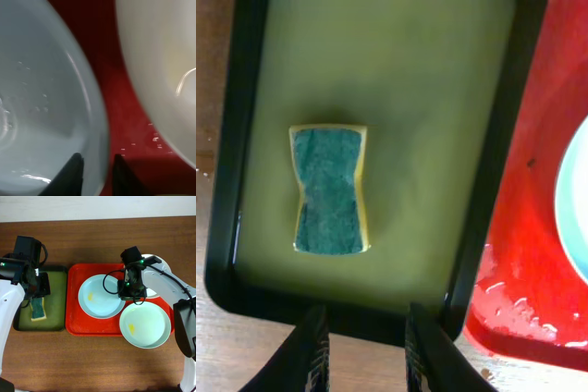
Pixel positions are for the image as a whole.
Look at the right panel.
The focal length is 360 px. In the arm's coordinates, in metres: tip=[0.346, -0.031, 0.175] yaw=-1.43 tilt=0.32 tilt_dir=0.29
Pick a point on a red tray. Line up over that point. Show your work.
Red tray: at (533, 271)
Where the gripper would land: (381, 207)
Offset right in the image ≈ 0.120 m
Offset up in the image ≈ -0.049 m
Image right, in the arm's axes = (cos(yaw), sin(yaw)) = (cos(-1.43), sin(-1.43)) = (0.140, -0.990)
Image up, in the arm's axes = (-sin(yaw), cos(yaw)) = (0.990, 0.140)
Move = offset right × image right + offset up × image up = 0.120 × (0.140, -0.990) + (-0.049) × (0.990, 0.140) = (-0.032, -0.126) m
New position = tip + move = (0.346, -0.031) + (-0.032, -0.126) = (0.314, -0.157) m
Length of the move = √((-0.032)² + (-0.126)²) = 0.130 m
Lined up already (within 0.02 m)? 0.130 ≥ 0.02, so no
